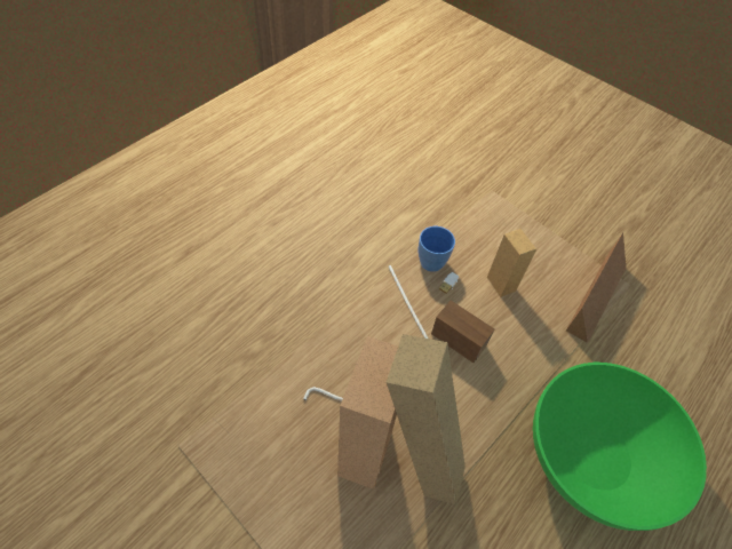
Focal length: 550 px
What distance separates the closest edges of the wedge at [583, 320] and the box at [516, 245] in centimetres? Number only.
8.1
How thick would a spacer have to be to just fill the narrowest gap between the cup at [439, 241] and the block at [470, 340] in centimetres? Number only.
6.7
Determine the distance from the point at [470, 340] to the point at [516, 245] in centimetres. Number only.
13.1
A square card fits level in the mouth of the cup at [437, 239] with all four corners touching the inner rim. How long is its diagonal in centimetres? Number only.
4.5
